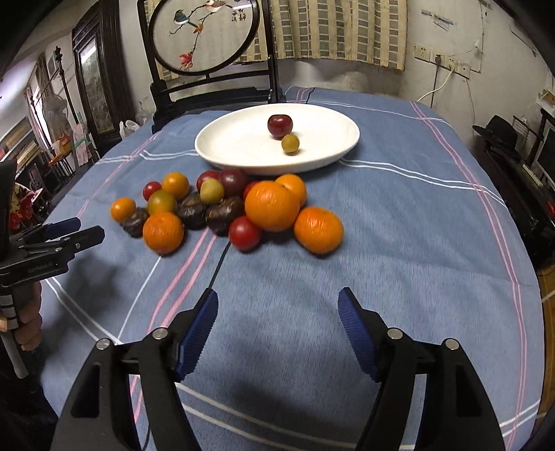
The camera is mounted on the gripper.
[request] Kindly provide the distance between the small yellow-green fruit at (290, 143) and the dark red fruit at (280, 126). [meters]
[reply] 0.052 metres
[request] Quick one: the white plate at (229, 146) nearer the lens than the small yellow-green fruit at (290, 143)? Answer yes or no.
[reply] no
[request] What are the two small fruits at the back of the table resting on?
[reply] A white oval plate.
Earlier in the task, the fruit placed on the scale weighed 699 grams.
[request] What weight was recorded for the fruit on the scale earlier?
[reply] The recorded weight was 699 grams.
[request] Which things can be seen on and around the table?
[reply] There are orange, red, brown and yellow-green fruits, a white plate, a striped tablecloth, a round decorated screen on a black stand, and black gripper fingers.
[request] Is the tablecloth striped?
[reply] Yes, it is.
